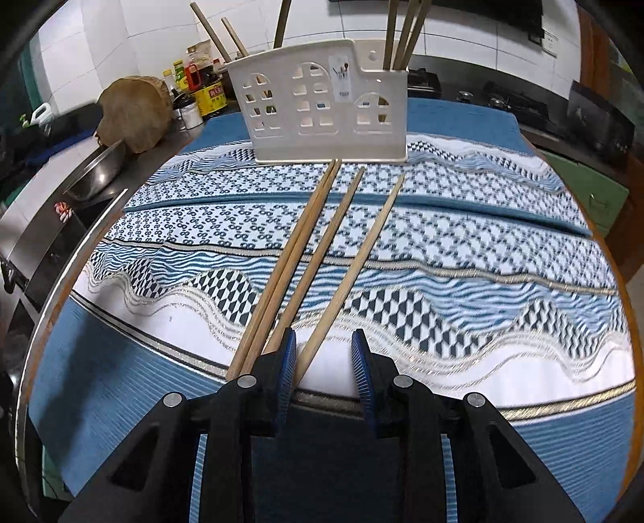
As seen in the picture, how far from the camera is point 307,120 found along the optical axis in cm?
23.1

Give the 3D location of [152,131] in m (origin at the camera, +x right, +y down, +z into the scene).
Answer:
(-0.537, -0.454, 0.557)

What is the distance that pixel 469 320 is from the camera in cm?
13.7

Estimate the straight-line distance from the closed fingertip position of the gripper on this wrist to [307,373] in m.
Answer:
0.024

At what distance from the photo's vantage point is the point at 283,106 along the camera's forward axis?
221 mm

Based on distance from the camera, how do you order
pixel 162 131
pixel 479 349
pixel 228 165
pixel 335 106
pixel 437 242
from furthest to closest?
1. pixel 162 131
2. pixel 228 165
3. pixel 335 106
4. pixel 437 242
5. pixel 479 349

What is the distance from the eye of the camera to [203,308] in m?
0.174

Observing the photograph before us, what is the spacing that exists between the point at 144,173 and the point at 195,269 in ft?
1.555

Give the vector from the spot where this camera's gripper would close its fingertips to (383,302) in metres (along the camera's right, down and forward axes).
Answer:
(0.039, -0.018, 0.027)

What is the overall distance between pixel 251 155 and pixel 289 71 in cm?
15.1

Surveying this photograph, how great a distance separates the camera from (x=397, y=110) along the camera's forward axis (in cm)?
20.3

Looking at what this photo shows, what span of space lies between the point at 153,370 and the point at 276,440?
0.109m

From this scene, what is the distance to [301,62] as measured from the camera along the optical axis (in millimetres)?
173

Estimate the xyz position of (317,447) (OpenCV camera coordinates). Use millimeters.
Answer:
(-2, 93, 109)

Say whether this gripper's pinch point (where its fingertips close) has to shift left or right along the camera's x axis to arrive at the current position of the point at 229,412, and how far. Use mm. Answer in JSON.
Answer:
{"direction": "left", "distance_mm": 29}

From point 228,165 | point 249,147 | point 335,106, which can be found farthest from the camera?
point 249,147

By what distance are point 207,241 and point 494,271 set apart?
249 mm

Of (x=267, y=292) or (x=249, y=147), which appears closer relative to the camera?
(x=267, y=292)

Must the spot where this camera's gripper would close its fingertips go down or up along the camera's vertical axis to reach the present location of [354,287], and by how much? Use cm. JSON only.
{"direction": "up", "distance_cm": 2.7}

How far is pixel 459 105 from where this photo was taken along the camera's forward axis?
335mm

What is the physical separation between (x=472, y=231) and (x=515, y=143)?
276 millimetres

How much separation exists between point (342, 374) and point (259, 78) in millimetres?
281

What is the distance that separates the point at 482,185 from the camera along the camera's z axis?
20.7 centimetres

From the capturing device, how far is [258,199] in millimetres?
244

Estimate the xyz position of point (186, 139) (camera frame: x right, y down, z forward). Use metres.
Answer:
(-0.378, -0.377, 0.548)

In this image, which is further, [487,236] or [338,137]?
[338,137]

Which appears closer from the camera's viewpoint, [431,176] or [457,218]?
[457,218]
